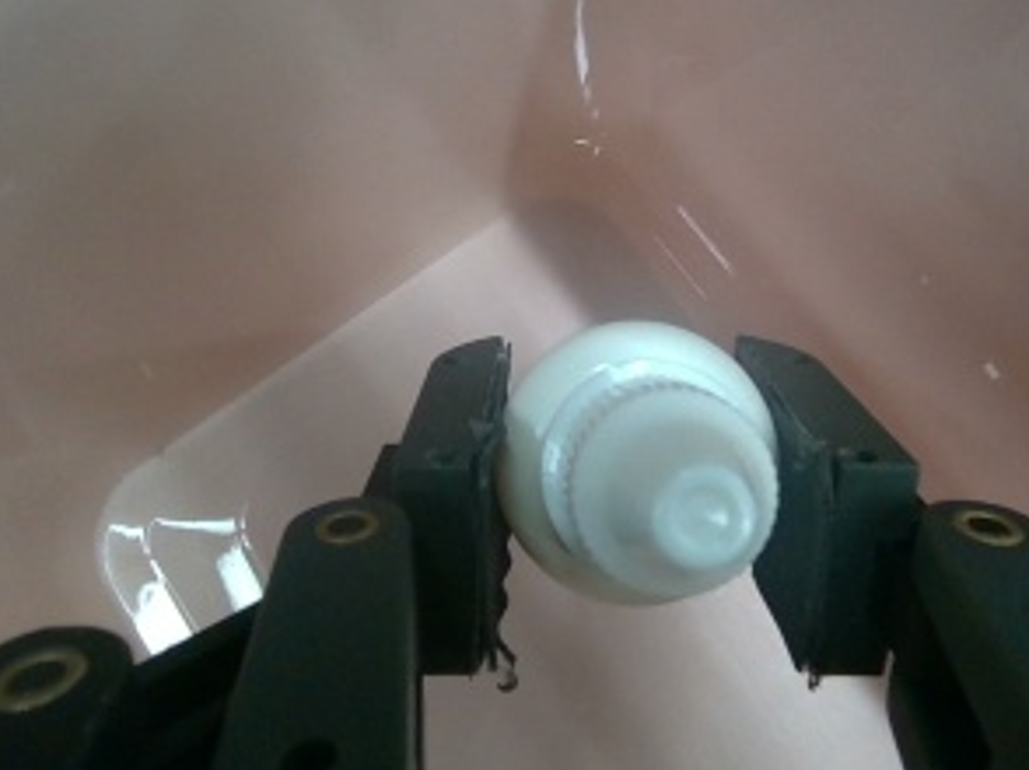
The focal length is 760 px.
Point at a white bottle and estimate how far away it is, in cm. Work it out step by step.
Pixel: (638, 460)
Endpoints: (638, 323), (638, 607)
Size in pixels = 607 - 323 = 284 px
Actual size ≈ 3.1 cm
Distance = focal length × actual size / size in pixels = 760 × 3.1 / 284 = 8.3 cm
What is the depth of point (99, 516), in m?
0.171
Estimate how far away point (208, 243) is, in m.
0.122
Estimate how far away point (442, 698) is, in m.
0.165
